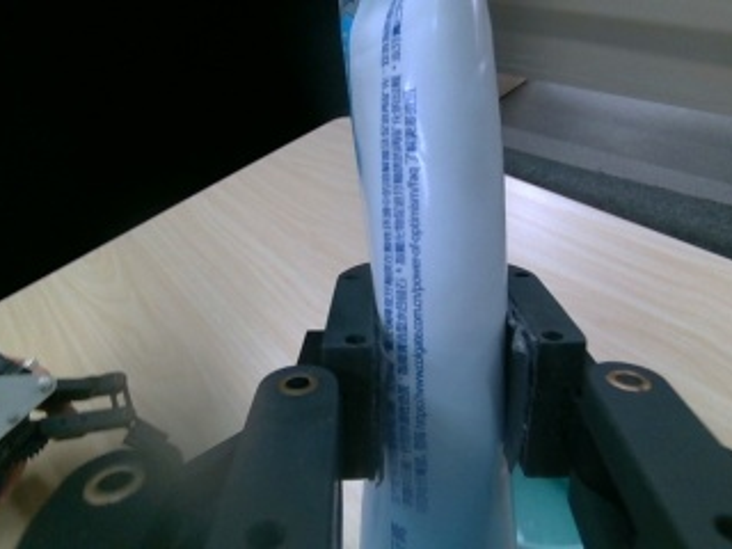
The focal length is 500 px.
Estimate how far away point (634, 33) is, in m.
1.30
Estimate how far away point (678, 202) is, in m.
1.46
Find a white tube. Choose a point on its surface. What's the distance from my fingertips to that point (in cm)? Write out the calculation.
Where the fingertips would meet: pixel (427, 302), depth ≈ 11.2 cm
White tube: pixel (419, 44), depth ≈ 7.9 cm
Forward = object depth − fingertip depth = 7.9 − 11.2 = -3.3 cm
Right of the fingertips ≈ -0.4 cm
Down from the fingertips ≈ -4.3 cm
Straight-line distance = √(forward² + right² + down²) = √((-3.3)² + (-0.4)² + (-4.3)²) = 5.4 cm
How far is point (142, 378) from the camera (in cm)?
38.6
